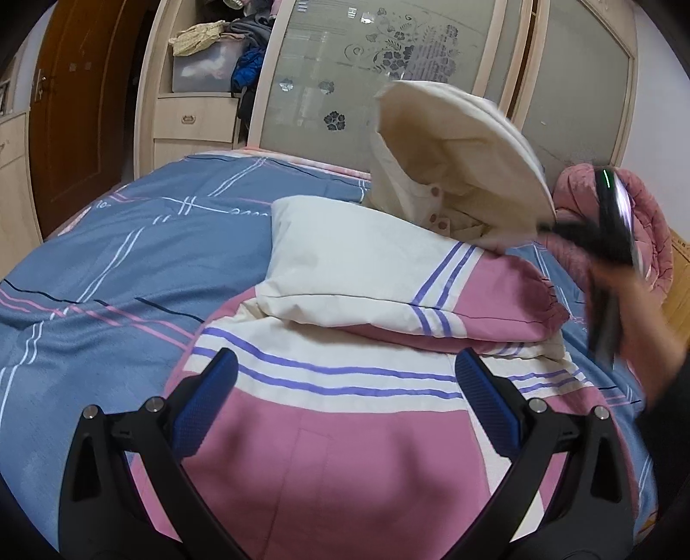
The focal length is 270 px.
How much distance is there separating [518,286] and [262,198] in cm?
46.6

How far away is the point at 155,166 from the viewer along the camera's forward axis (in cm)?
95.4

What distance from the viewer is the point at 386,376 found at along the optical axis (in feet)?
0.731

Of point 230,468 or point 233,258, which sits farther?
point 233,258

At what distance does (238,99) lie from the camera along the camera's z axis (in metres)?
0.825

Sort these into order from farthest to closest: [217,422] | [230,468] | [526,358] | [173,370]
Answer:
1. [526,358]
2. [173,370]
3. [217,422]
4. [230,468]

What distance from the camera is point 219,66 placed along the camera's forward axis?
738mm

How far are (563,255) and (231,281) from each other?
99.7 cm

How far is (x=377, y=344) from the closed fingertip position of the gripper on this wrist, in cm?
13.0

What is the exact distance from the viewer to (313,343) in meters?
0.232

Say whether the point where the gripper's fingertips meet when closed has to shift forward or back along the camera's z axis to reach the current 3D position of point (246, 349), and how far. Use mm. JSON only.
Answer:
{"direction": "forward", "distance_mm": 63}

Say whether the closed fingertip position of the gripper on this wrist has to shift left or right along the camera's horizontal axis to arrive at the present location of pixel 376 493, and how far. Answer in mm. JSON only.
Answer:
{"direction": "right", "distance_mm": 20}

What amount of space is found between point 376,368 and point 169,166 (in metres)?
0.752

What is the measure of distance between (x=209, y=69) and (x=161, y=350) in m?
1.157

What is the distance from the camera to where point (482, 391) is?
3.35 inches

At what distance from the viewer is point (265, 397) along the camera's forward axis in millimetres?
171

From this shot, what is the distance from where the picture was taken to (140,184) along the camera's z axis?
0.461 metres

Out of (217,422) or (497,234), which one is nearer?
(217,422)

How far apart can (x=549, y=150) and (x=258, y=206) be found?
1256 mm

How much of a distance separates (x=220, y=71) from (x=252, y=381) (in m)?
1.165

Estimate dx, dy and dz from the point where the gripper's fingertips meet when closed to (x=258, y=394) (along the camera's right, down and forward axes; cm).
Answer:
(-6.3, 5.2, 4.0)

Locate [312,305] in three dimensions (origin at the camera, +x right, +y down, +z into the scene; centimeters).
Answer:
(-2.8, 2.6, 22.1)

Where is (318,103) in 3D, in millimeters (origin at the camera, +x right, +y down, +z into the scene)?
(-99, -624, 820)

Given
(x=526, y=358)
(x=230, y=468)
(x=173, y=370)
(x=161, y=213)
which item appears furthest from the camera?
(x=161, y=213)

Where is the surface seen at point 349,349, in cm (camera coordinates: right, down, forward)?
(0.3, 6.9, 23.8)

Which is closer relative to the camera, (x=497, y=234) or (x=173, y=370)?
(x=173, y=370)

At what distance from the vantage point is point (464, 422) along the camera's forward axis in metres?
0.195
